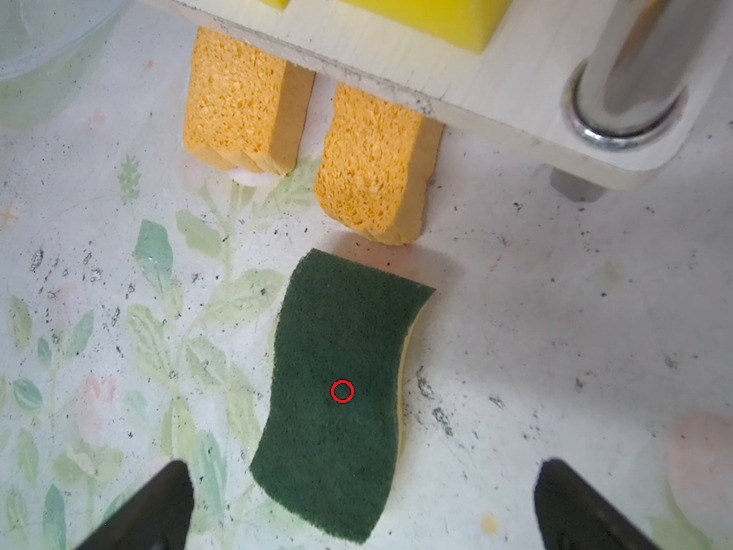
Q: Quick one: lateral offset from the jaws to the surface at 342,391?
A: 0.3 inches left.
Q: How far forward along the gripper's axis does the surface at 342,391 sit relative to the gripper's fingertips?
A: 2.9 inches.
